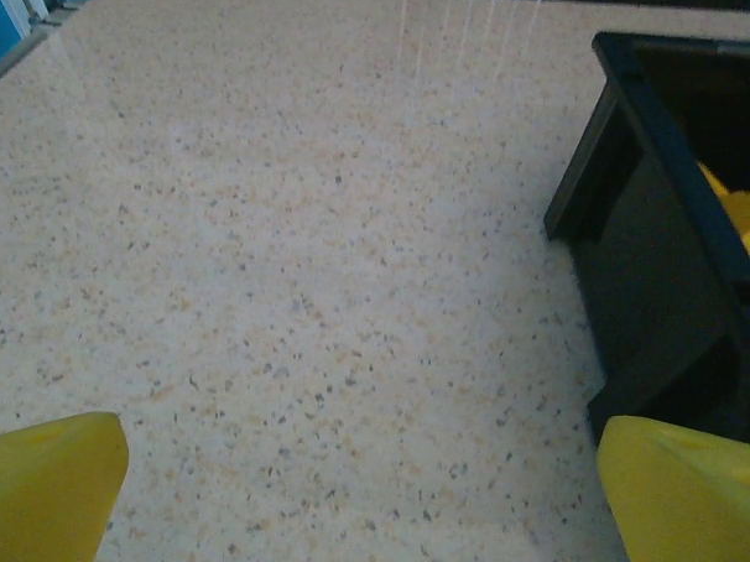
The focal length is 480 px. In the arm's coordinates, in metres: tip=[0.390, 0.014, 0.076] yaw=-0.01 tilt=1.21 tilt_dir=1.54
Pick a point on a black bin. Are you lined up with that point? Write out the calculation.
Black bin: pixel (649, 233)
Where the gripper would land if lowered straight down: (351, 528)
Offset right in the image: about 0.089 m
Offset up in the image: about 0.071 m
Image right, in the arm's axes = (cos(yaw), sin(yaw)) = (cos(-0.01), sin(-0.01)) = (1.000, -0.010)
Image up, in the arm's axes = (-sin(yaw), cos(yaw)) = (0.010, 1.000)
Move = offset right * image right + offset up * image up = 0.089 * (1.000, -0.010) + 0.071 * (0.010, 1.000) = (0.090, 0.070) m
Goal = tip + move = (0.390, 0.014) + (0.090, 0.070) = (0.480, 0.084) m
Length of the move = sqrt(0.090^2 + 0.070^2) = 0.114 m
Lined up (within 0.02 m)? 0.114 >= 0.02, so no
